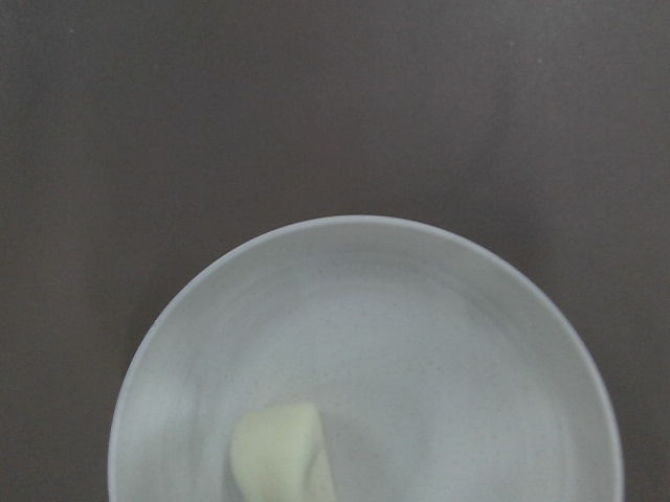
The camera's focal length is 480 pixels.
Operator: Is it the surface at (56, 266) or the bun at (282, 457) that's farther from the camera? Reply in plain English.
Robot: The surface at (56, 266) is further.
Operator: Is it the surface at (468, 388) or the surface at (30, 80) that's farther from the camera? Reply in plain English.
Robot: The surface at (30, 80) is further.
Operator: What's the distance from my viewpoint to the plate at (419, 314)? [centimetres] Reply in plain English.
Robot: 20.8 cm or so.
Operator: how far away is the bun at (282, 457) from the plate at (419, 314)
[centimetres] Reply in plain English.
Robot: Roughly 8.3 cm in a straight line.
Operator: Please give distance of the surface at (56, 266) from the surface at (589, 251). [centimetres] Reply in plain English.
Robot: I'd say 24.4 cm.
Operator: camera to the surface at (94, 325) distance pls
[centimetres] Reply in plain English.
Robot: Estimated at 22.8 cm.
